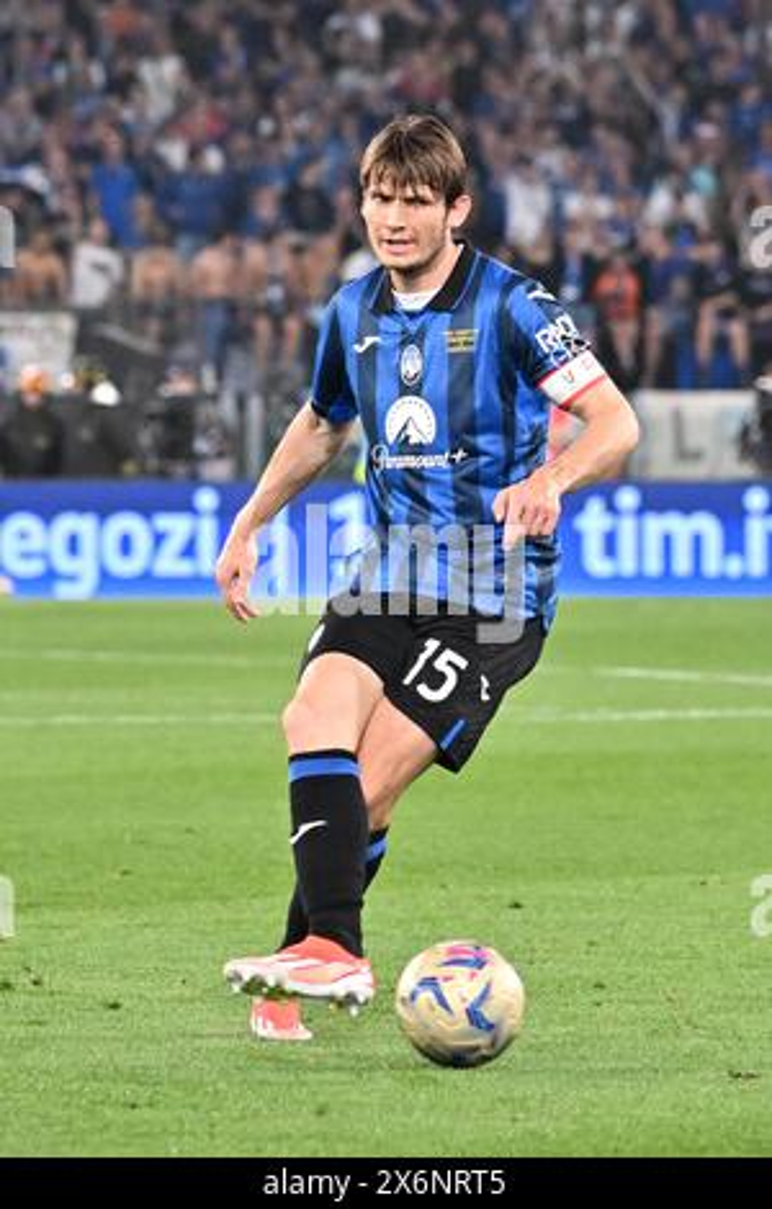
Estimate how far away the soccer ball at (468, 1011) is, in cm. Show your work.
Edges: (394, 1003), (525, 1003)
True span ≈ 28.3 cm
Span in pixels = 525 - 394 = 131 px
Focal length ≈ 3220 px
Depth = focal length · true span / span in pixels = 3220 · 28.3 / 131 = 695.6 cm
